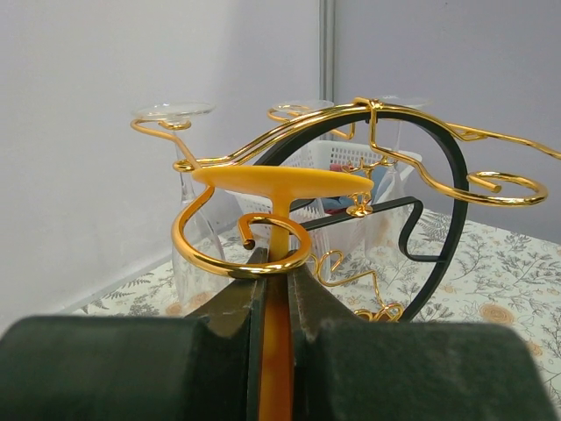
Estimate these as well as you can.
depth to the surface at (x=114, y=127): 49 cm.
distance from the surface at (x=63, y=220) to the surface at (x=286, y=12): 56 cm.
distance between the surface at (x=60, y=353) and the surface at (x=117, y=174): 54 cm.
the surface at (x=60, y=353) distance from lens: 3 cm.
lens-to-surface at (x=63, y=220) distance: 48 cm.
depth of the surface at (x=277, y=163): 22 cm.
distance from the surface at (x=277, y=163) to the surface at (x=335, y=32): 68 cm.
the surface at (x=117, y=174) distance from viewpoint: 52 cm.
